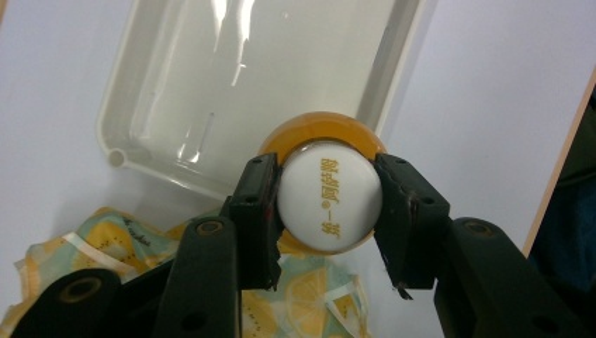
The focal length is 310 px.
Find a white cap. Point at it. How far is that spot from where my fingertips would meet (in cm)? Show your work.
Where the fingertips would meet: at (324, 189), depth ~ 11.4 cm
White cap: at (329, 195), depth ~ 9.3 cm
Ahead = object depth - fingertip depth = 9.3 - 11.4 = -2.1 cm
Right of the fingertips ~ 0.0 cm
Down from the fingertips ~ 0.0 cm
Total distance = sqrt(ahead**2 + right**2 + down**2) = sqrt((-2.1)**2 + 0.0**2 + 0.0**2) = 2.1 cm
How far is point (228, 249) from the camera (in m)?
0.066
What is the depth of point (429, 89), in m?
0.260
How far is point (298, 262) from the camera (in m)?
0.222
